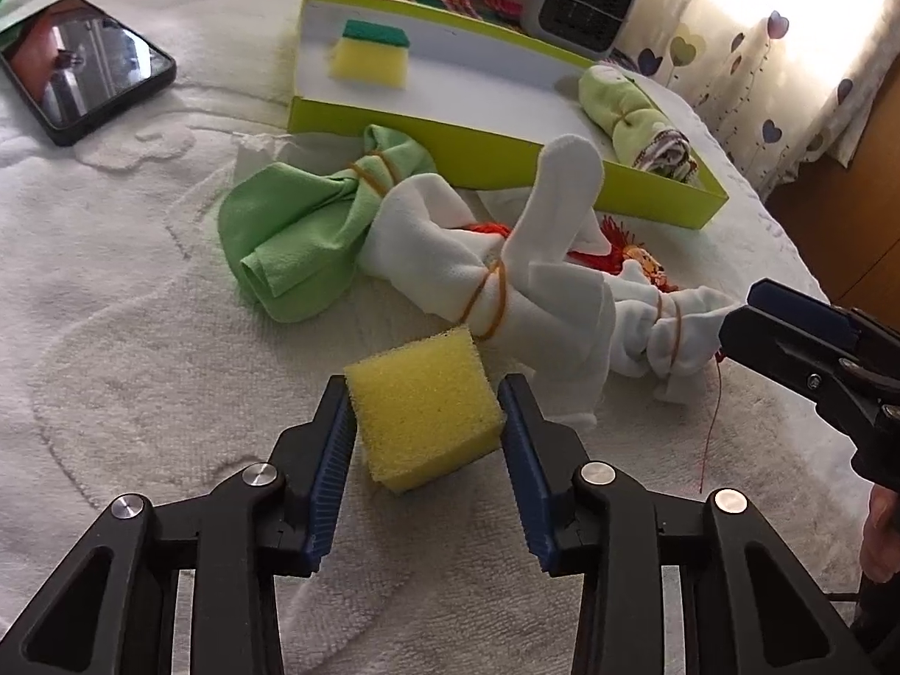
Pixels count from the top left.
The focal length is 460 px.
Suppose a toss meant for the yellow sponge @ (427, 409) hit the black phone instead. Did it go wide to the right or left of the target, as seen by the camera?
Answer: left
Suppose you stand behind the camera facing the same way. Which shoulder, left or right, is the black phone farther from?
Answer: right
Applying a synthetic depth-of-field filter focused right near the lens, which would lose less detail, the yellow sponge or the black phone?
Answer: the yellow sponge
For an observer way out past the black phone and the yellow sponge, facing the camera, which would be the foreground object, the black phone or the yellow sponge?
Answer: the black phone
